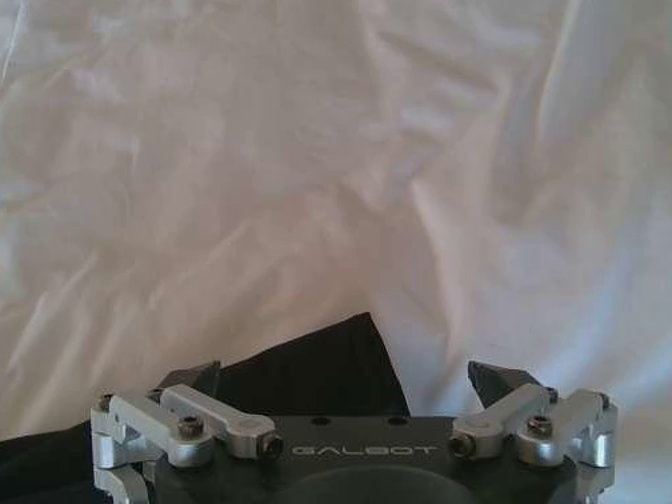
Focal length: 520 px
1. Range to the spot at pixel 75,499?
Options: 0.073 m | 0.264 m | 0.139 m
0.264 m
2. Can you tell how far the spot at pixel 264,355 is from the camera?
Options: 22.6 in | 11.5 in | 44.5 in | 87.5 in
11.5 in
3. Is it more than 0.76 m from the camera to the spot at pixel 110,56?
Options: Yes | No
No
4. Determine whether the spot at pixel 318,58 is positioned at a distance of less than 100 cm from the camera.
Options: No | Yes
Yes
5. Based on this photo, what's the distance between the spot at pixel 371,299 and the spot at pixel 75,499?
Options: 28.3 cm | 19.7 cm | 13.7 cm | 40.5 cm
19.7 cm
